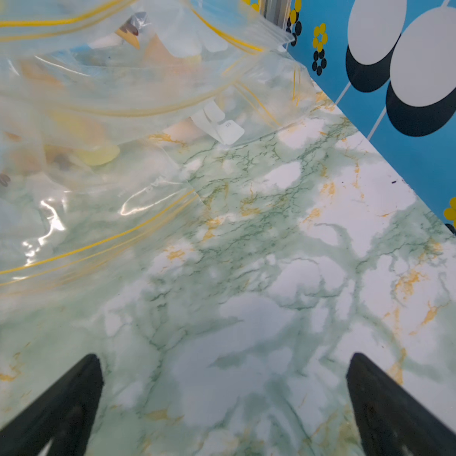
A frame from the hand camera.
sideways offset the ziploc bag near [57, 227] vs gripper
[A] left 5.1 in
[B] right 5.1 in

[A]

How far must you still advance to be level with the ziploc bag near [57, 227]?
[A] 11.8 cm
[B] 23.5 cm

[A]

